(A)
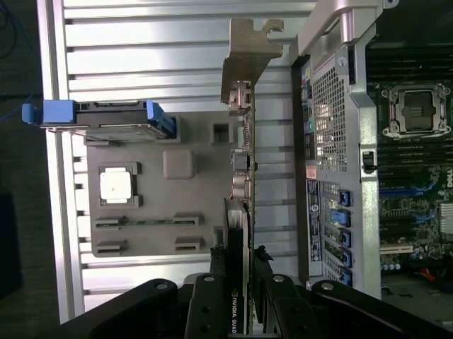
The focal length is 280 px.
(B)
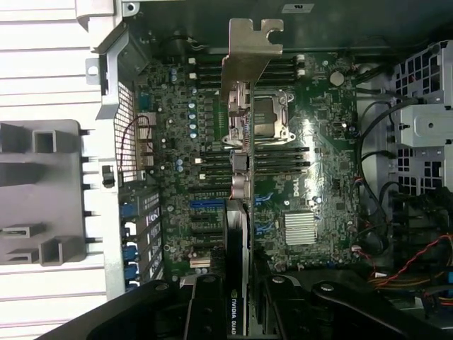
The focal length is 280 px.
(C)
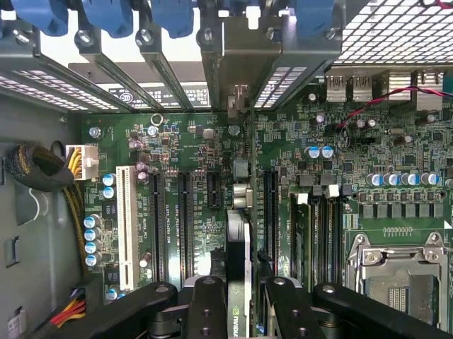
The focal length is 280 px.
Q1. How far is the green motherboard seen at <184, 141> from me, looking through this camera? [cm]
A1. 20.2 centimetres

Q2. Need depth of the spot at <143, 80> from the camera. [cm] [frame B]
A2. 36.6 centimetres

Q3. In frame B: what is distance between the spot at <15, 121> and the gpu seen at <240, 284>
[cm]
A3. 43.1 centimetres

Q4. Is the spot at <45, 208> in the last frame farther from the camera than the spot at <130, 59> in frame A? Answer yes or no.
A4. no

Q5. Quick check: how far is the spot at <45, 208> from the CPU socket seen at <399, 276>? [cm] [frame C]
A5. 24.5 centimetres

